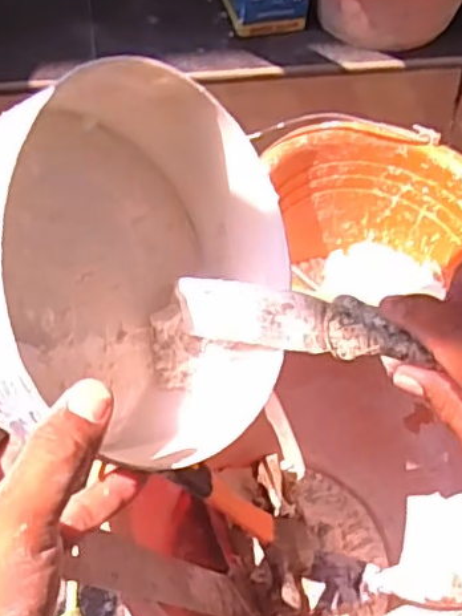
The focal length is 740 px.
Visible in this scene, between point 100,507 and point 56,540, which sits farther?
point 100,507

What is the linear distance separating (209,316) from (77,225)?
0.265ft

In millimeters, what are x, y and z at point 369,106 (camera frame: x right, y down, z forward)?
(156, -227, 857)

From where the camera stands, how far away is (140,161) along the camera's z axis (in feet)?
1.327

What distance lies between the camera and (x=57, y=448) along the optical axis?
0.259 meters

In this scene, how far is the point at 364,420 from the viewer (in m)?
0.621

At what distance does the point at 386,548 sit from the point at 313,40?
1.813 feet

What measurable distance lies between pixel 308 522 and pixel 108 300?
353mm

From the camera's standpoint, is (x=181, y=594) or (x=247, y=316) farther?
(x=181, y=594)

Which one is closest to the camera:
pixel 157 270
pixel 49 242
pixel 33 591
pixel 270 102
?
pixel 33 591

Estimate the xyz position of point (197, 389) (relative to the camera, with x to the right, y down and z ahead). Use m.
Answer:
(-0.018, 0.044, 0.396)

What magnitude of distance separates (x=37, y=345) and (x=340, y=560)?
1.166ft

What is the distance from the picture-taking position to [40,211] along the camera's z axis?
13.85 inches

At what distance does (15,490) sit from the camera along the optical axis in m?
0.250

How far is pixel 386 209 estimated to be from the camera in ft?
2.556

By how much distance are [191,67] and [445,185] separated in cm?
29.7

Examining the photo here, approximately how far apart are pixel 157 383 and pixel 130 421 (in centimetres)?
2.6

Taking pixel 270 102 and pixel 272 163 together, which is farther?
pixel 270 102

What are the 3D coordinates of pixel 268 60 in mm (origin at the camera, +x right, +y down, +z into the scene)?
(41, -269, 823)

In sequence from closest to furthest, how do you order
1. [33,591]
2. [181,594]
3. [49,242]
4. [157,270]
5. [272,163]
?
[33,591] < [49,242] < [157,270] < [181,594] < [272,163]

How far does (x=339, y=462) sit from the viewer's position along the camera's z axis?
0.660 meters

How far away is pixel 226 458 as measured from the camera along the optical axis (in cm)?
65.9

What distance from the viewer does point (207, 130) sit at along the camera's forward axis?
0.385 m
